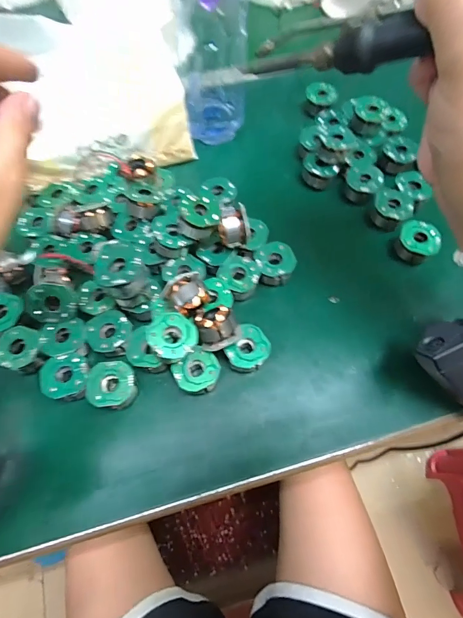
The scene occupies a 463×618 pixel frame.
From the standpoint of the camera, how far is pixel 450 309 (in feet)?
0.92

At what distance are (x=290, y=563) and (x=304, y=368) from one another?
0.32 metres

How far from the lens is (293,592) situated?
1.376 ft

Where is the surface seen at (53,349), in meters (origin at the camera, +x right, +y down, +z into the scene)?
(-0.128, 0.029, 0.261)

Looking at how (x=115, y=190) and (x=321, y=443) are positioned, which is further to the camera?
(x=115, y=190)

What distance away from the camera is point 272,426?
0.25m

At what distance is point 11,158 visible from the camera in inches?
5.68

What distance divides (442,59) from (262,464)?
0.24m

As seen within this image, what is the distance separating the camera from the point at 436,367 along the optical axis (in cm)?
21.4

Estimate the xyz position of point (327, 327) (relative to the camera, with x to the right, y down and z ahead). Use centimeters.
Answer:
(7.7, 1.5, 29.1)

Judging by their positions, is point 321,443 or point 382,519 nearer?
point 321,443

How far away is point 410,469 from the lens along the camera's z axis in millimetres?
950

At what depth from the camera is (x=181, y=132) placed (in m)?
0.34

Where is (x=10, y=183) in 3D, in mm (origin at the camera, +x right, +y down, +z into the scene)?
(-87, -49, 143)

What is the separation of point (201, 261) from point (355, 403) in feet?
0.52

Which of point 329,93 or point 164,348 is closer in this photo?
point 164,348

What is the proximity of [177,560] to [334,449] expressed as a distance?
73.9 cm

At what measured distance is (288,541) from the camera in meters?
0.46

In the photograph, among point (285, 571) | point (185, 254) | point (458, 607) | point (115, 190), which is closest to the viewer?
point (185, 254)

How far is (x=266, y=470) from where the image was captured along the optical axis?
246 millimetres

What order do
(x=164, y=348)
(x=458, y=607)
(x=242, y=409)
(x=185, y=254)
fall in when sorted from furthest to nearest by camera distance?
(x=458, y=607)
(x=185, y=254)
(x=242, y=409)
(x=164, y=348)

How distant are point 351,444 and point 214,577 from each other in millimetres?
688

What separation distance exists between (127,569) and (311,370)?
351 millimetres
